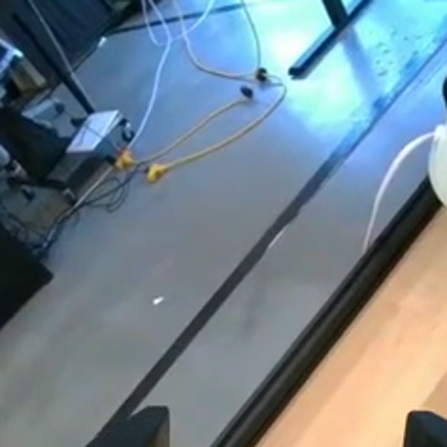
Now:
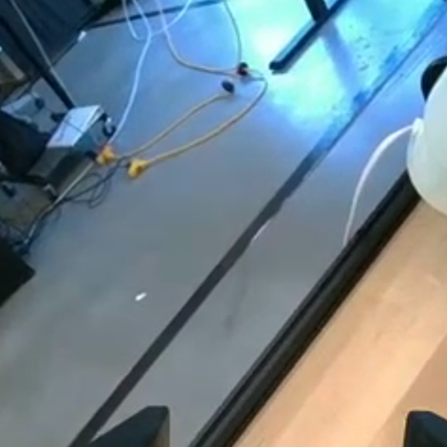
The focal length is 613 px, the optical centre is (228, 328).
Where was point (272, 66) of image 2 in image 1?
[291, 72]
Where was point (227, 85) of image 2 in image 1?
[245, 91]
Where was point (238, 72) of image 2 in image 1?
[257, 78]
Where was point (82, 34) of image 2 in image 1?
[102, 40]
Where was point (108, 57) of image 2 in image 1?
[128, 63]
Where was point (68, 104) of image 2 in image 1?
[88, 109]
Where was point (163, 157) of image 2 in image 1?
[181, 162]
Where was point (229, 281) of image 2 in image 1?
[246, 287]
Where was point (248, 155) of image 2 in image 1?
[266, 161]
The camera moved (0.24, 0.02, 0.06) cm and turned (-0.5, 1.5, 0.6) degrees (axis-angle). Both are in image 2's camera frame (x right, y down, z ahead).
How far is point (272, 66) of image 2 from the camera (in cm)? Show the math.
Match in image 1: (291, 72)
Lens distortion: small
Without the rotation = (291, 72) rotated by (0.5, -1.5, -0.6) degrees = (272, 66)
Shift in x = 272 - 272 = 0 px, too small to triangulate
Depth by eye ~ 286.1 cm
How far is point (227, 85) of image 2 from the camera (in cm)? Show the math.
Match in image 1: (245, 91)
Lens distortion: small
Without the rotation = (245, 91) rotated by (0.5, -1.5, -0.6) degrees = (226, 85)
Shift in x = 226 - 227 = -1 px, too small to triangulate
Depth by eye ~ 299.4 cm
